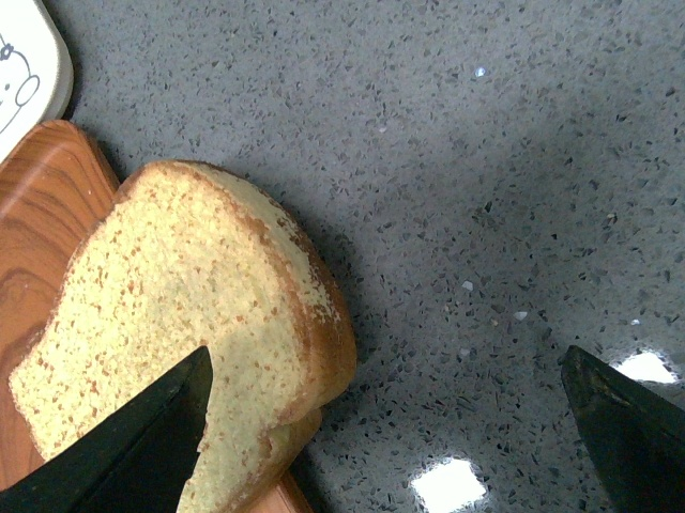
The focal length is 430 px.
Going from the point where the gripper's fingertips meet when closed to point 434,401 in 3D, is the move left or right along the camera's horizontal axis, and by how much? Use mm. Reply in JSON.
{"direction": "right", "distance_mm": 20}

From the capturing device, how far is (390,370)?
0.453 ft

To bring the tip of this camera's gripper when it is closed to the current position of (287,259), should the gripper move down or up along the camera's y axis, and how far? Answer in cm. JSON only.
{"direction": "up", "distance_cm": 2.3}

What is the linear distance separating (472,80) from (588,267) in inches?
2.78

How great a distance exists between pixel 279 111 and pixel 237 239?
0.247 ft

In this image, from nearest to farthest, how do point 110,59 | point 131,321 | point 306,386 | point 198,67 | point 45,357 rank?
point 306,386 < point 131,321 < point 45,357 < point 198,67 < point 110,59

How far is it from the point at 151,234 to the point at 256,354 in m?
0.05

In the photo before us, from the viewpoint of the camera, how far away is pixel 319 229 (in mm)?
155

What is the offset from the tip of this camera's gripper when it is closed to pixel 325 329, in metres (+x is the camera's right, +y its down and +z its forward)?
(-0.012, -0.005, 0.006)

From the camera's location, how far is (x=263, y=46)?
0.18 m

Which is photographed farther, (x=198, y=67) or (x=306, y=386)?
(x=198, y=67)

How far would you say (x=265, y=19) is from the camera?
0.18 meters

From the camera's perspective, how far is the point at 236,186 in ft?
0.40

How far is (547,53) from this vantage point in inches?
5.24

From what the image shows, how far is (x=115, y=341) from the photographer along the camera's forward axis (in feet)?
0.46

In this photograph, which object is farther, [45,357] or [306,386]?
[45,357]

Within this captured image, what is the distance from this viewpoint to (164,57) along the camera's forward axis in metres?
0.20

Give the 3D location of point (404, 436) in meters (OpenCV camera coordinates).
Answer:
(0.019, 0.055, 0.134)

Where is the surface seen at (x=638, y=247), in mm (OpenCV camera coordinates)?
(82, -4, 117)

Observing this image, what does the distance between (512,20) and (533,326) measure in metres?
0.10

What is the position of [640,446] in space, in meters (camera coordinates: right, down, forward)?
(0.054, 0.034, 0.077)

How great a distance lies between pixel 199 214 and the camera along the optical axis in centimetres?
12.2

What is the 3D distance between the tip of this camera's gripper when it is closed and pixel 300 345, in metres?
0.02

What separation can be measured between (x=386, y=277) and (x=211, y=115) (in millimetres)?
105

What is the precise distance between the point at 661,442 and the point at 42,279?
24.0 cm

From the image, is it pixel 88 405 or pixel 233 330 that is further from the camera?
pixel 88 405

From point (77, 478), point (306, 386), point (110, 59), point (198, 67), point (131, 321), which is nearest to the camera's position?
point (77, 478)
